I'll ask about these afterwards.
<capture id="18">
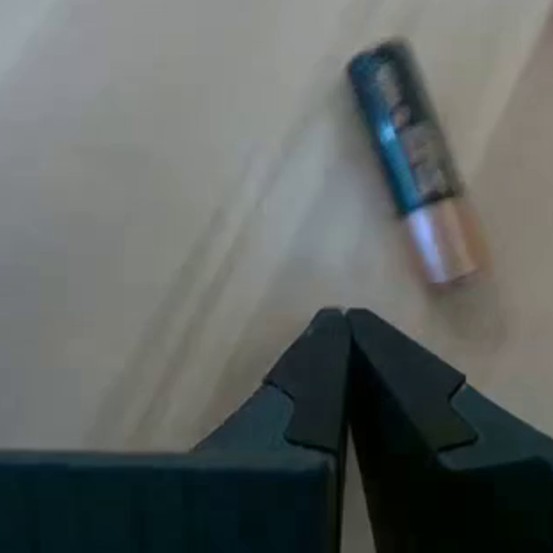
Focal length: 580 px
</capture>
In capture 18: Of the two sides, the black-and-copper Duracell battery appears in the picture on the right.
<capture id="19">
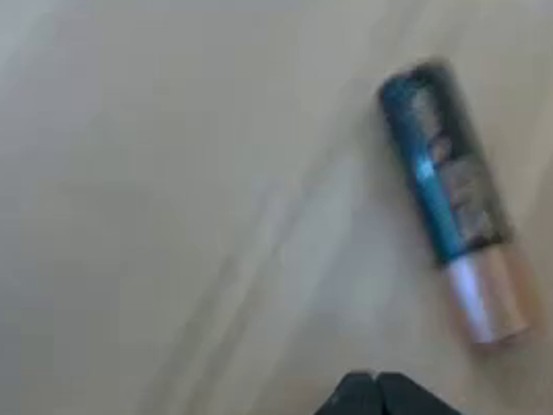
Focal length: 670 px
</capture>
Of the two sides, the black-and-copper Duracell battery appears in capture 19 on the right.
